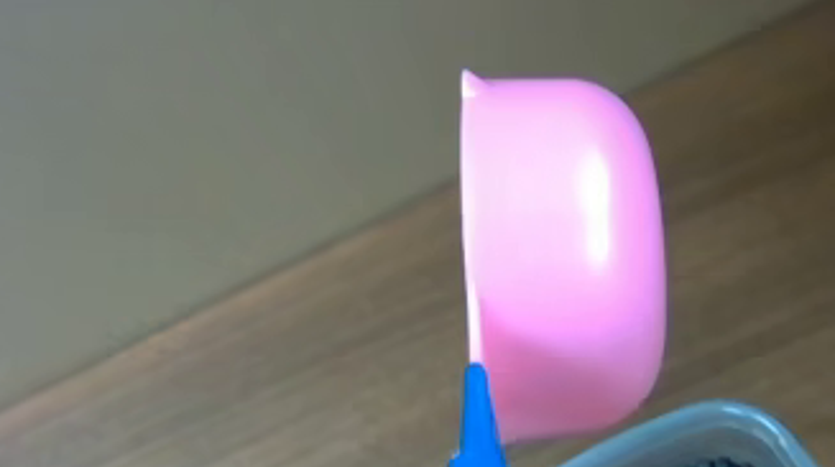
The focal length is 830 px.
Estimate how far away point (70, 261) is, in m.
0.57
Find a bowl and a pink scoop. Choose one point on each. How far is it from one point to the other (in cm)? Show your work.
Bowl: pixel (711, 429), depth ≈ 41.1 cm
Pink scoop: pixel (557, 177), depth ≈ 13.3 cm
Difference across the image ≈ 12.0 cm
Depth difference = 41.1 − 13.3 = 27.8 cm
Straight-line distance = √(difference across the image² + depth difference²) = √(12.0² + 27.8²) = 30.3 cm
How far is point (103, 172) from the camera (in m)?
0.53
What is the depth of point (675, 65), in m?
0.64
